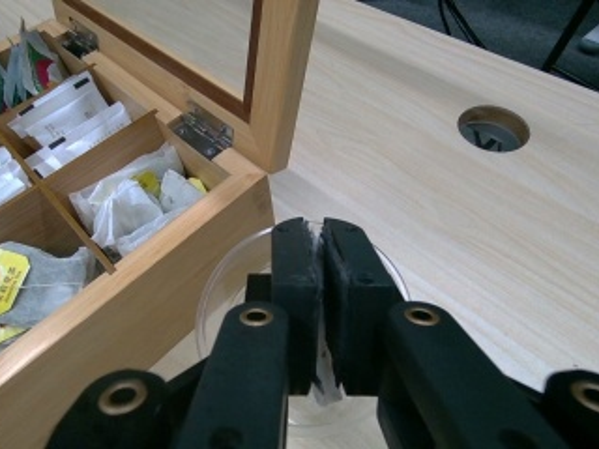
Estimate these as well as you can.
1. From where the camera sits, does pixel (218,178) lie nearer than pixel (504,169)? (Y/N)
Y
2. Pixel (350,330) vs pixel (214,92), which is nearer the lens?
pixel (350,330)
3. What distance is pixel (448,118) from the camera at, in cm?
32
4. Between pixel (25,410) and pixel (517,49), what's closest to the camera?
pixel (25,410)
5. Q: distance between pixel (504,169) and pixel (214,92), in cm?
20
